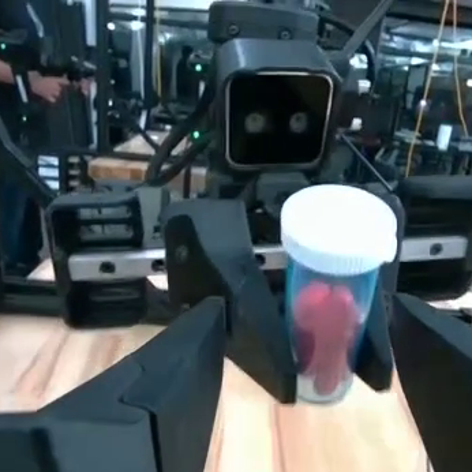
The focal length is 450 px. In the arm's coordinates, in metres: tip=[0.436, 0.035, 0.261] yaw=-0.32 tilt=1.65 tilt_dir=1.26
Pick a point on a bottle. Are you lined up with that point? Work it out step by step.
Bottle: pixel (334, 307)
Spot straight below the gripper: (316, 317)
Gap right in the image ~ 0.003 m
Gap up in the image ~ -0.003 m
Image right, in the arm's axes = (cos(yaw), sin(yaw)) = (cos(-0.32), sin(-0.32)) = (0.949, -0.315)
Image up, in the arm's axes = (-sin(yaw), cos(yaw)) = (0.315, 0.949)
Move = gap right * image right + gap up * image up = 0.003 * (0.949, -0.315) + (-0.003) * (0.315, 0.949) = (0.002, -0.004) m
New position = tip + move = (0.436, 0.035) + (0.002, -0.004) = (0.438, 0.031) m
Distance to move = sqrt(0.002**2 + (-0.004)**2) = 0.004 m
Lined up (within 0.02 m)? 0.004 < 0.02, so yes
